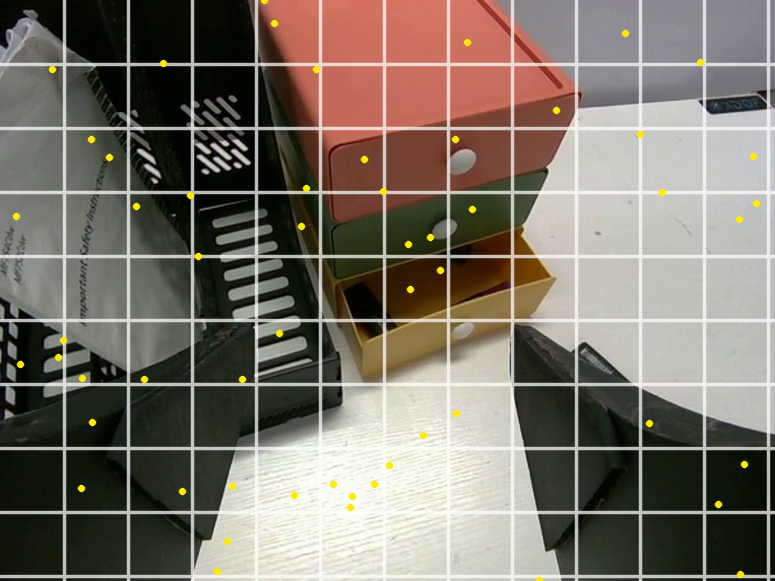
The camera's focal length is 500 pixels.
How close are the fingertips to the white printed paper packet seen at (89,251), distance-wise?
25.2 cm in a straight line.
